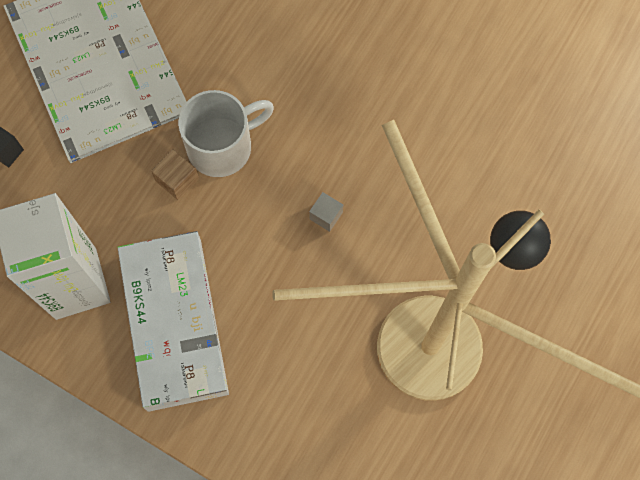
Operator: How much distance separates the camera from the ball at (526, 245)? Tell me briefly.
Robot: Around 0.92 meters.
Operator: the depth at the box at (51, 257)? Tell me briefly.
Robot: It's 0.97 meters away.
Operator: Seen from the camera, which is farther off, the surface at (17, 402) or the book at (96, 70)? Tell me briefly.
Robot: The surface at (17, 402) lies farther out.
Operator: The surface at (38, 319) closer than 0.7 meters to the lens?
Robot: No.
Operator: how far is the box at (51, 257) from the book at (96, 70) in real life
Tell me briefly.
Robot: Somewhere around 0.35 meters.
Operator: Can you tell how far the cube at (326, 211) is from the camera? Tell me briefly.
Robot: About 1.16 meters.
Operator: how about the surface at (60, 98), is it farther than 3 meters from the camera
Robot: No.
